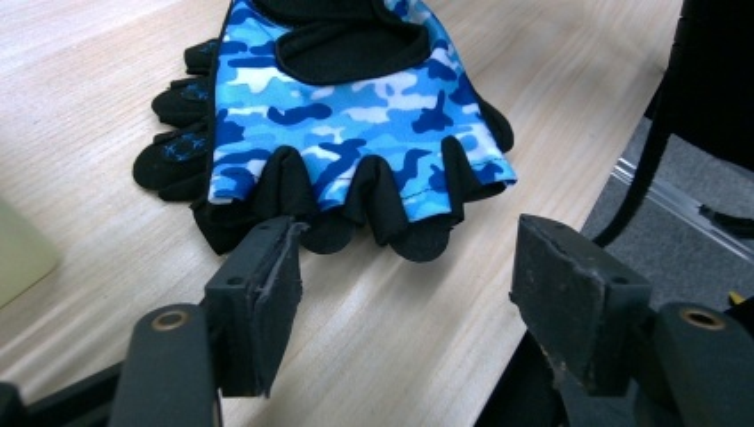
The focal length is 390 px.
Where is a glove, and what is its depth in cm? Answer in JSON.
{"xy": [356, 137], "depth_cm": 11.6}
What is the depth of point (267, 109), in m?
0.115
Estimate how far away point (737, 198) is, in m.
0.978
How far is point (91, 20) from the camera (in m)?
0.152
